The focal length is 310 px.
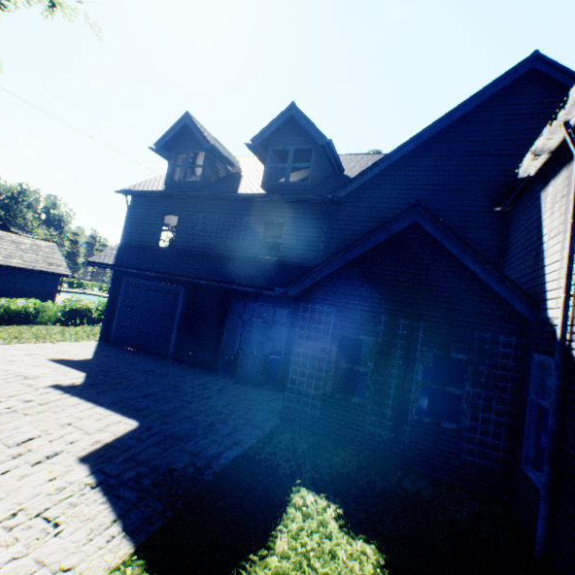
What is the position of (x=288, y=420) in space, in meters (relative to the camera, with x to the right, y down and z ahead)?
(0.04, 3.38, 8.03)

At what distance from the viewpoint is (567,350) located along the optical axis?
460 centimetres

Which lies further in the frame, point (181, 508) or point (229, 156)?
point (229, 156)

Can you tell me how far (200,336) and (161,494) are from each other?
7.76m

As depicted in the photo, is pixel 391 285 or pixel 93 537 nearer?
pixel 93 537

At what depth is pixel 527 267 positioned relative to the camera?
672cm

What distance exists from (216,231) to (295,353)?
6.72 m

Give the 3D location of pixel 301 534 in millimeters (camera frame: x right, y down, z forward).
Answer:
(194, 3355, 4303)

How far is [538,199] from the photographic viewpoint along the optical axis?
661 cm

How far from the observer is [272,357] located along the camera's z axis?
56.2ft

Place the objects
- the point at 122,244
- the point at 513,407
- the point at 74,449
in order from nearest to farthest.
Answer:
the point at 74,449 → the point at 513,407 → the point at 122,244

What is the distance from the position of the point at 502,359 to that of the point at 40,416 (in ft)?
31.5

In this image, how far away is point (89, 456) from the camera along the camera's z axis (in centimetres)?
540

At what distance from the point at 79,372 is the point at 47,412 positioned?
2.84 metres

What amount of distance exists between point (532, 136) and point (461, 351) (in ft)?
23.0

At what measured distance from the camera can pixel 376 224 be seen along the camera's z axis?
33.7 ft

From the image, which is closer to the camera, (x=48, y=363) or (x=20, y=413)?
(x=20, y=413)

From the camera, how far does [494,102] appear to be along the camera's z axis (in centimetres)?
935

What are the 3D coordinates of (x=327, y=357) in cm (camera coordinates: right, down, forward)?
(102, 176, 784)

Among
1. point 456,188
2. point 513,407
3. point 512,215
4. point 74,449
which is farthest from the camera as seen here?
point 456,188

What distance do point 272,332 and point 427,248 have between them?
603 cm

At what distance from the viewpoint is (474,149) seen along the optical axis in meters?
9.42

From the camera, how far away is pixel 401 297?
7364 mm
